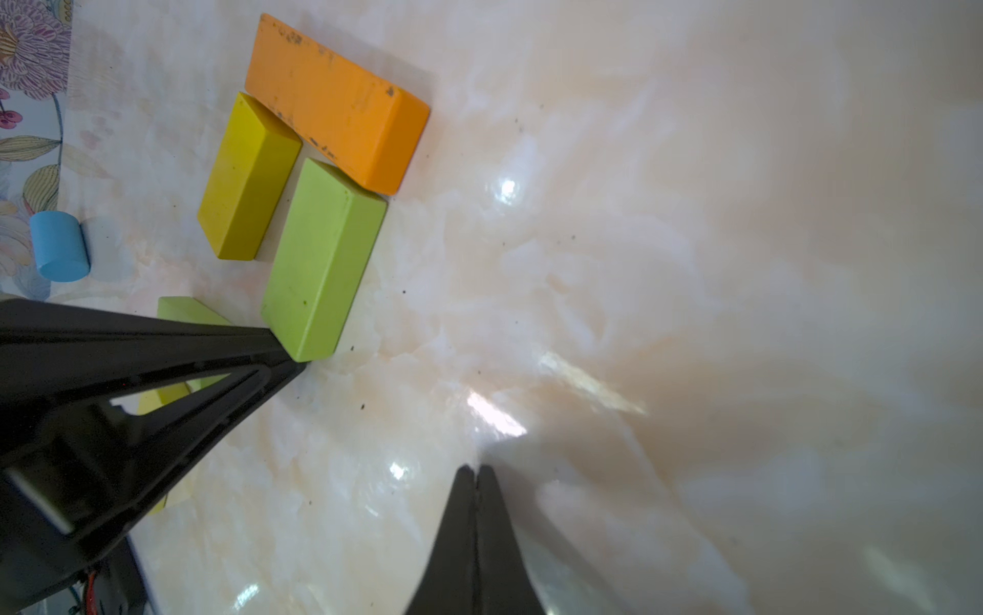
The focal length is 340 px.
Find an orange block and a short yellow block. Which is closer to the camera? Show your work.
Orange block: pixel (356, 116), depth ≈ 10.3 cm
Short yellow block: pixel (261, 144), depth ≈ 13.1 cm
Compare the depths: 10.3 < 13.1
Closer to the camera: orange block
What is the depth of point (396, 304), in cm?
11.5
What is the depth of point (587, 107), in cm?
8.3
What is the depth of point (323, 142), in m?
0.11
